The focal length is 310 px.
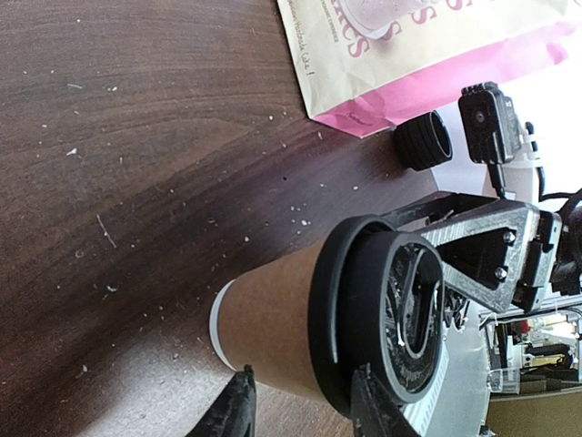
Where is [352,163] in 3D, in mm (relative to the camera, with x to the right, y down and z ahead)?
(58, -71, 329)

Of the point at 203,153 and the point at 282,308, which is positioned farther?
the point at 203,153

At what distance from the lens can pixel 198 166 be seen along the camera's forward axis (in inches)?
7.01

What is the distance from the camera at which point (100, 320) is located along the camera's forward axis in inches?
4.53

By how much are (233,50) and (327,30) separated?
4.08 inches

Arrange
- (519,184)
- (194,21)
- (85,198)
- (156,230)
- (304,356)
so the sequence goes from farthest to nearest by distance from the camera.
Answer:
1. (194,21)
2. (519,184)
3. (156,230)
4. (85,198)
5. (304,356)

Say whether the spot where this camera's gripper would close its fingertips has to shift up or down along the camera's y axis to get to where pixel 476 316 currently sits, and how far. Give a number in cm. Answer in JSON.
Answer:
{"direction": "down", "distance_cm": 17.2}

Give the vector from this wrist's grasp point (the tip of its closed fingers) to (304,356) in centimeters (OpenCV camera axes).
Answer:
(0.1, -0.9, 0.4)

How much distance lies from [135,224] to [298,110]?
193 millimetres

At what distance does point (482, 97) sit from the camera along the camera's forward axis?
16.2 cm

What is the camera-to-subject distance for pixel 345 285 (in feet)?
0.32

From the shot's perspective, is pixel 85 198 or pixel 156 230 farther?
pixel 156 230

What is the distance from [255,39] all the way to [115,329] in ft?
0.87

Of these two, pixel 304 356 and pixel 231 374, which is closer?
pixel 304 356

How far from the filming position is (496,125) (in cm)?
16.0

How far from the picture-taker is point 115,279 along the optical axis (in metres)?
0.13

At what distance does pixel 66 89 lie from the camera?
11.9 centimetres

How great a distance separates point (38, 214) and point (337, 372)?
14.0 centimetres

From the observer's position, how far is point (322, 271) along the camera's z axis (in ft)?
0.33

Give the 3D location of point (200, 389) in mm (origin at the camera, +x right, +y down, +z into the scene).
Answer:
(-53, 86, 143)

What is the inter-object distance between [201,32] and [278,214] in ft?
0.53

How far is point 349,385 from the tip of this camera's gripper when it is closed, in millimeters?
16

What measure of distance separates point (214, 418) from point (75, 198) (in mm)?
118

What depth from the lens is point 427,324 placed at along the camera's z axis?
12.0cm

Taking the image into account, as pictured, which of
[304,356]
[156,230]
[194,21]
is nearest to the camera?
[304,356]

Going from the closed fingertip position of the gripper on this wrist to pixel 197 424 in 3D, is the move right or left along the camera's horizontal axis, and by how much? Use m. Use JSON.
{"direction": "left", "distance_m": 0.025}

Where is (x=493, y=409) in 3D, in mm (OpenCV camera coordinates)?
(1769, 1657, 2070)
